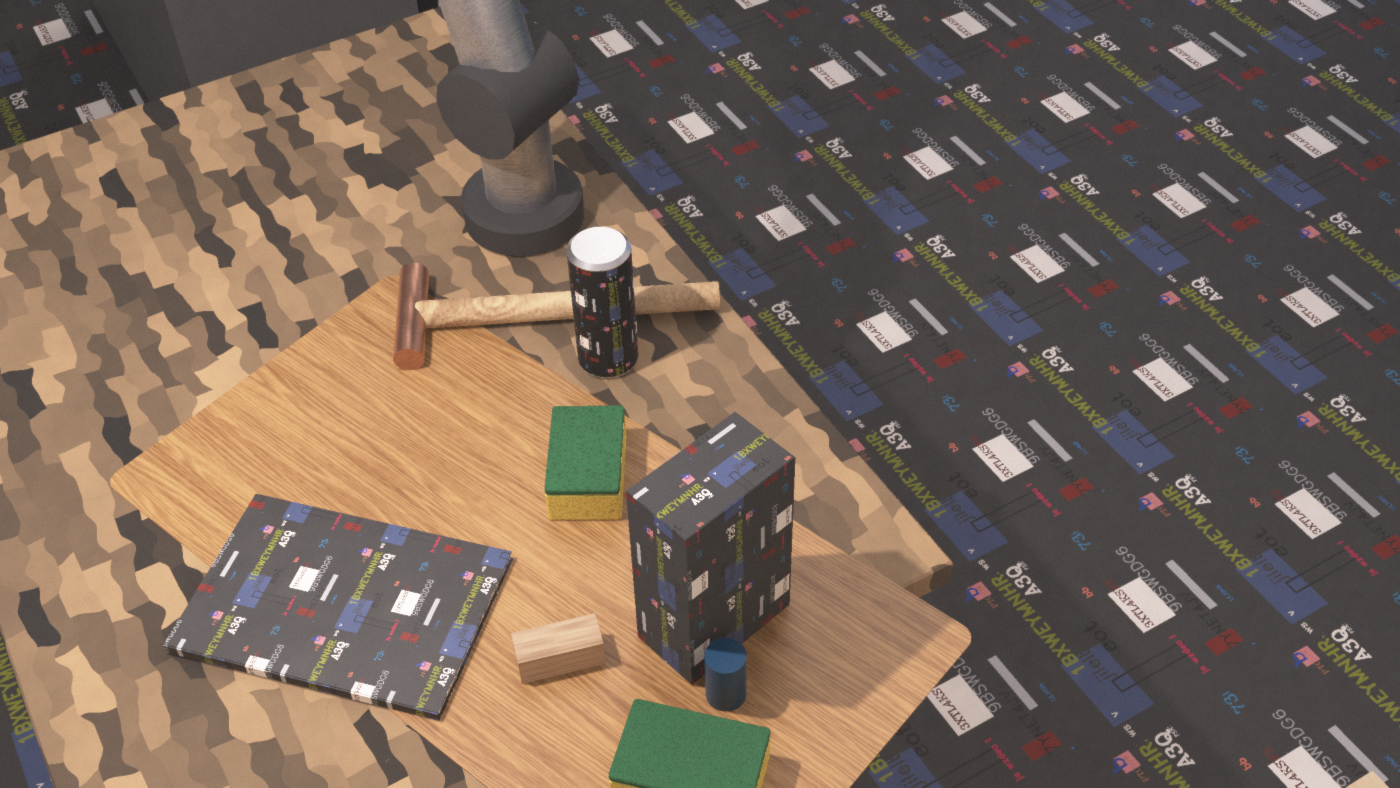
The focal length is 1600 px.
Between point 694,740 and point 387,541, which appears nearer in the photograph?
point 694,740

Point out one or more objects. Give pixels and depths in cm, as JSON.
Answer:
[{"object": "book", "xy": [342, 605], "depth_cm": 121.4}, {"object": "box", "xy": [712, 543], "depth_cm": 107.3}]

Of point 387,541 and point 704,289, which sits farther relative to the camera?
point 704,289

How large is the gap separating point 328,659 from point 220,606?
0.336 ft

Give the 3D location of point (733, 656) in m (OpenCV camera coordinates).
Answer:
(0.024, 0.185, 1.129)

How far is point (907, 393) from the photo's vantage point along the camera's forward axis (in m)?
2.183

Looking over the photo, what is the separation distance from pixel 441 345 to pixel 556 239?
15.8cm

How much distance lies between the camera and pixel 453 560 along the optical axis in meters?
1.241

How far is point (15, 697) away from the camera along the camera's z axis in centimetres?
187.9

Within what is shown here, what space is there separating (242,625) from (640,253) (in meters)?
0.512

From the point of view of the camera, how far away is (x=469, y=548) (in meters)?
1.249

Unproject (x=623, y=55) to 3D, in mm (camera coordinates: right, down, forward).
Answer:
(-131, -577, 2727)

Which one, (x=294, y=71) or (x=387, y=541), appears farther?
(x=294, y=71)

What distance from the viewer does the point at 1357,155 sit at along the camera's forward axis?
2511 millimetres

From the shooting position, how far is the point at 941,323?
2.274m

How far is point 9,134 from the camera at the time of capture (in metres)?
2.609

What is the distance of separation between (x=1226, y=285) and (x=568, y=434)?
1359mm

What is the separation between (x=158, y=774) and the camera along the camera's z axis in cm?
113.2
